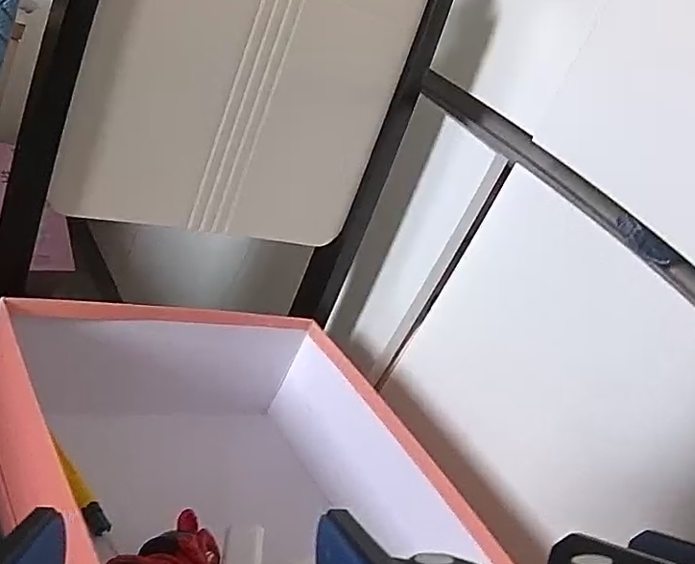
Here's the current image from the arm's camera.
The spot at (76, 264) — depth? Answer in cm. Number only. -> 142.6
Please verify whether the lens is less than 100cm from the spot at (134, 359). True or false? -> True
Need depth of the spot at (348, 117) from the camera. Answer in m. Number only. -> 0.632
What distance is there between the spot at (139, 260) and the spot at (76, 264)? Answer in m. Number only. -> 0.194
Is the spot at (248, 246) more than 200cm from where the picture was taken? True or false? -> False
